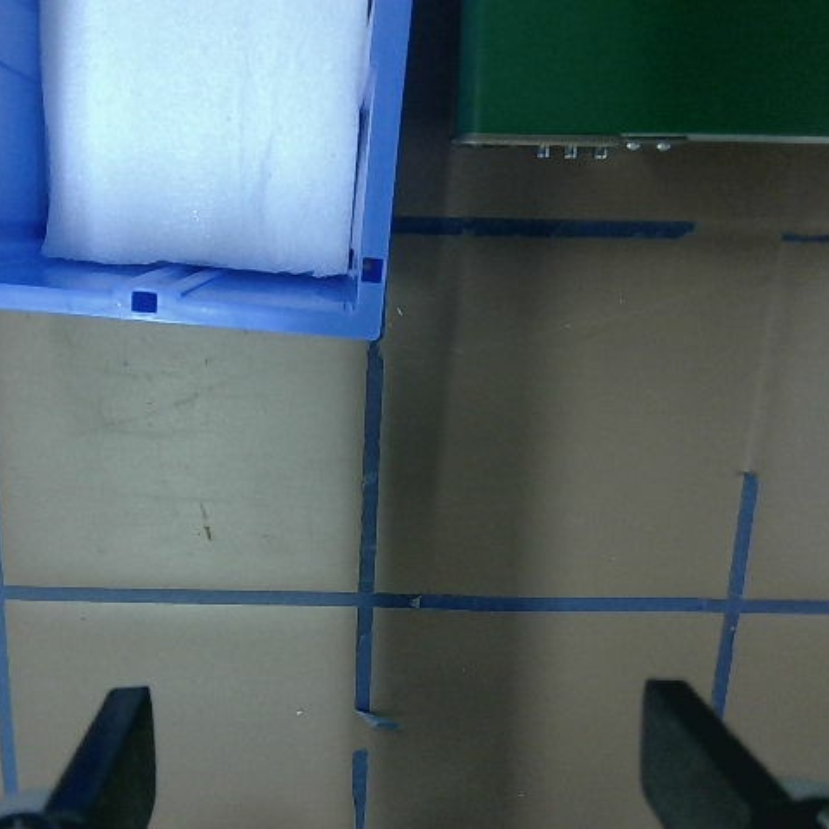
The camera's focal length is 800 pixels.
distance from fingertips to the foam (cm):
34.6
